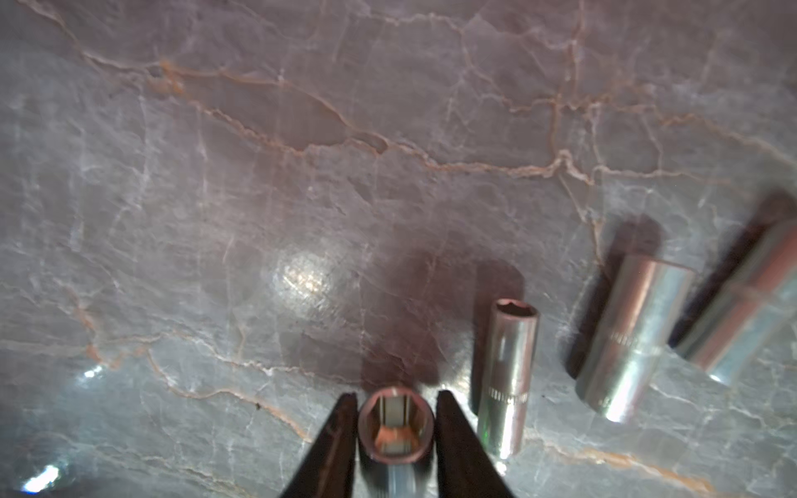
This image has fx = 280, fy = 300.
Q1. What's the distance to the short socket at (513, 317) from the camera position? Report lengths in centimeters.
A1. 9 centimeters

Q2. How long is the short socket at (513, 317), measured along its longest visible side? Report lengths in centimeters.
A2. 5 centimeters

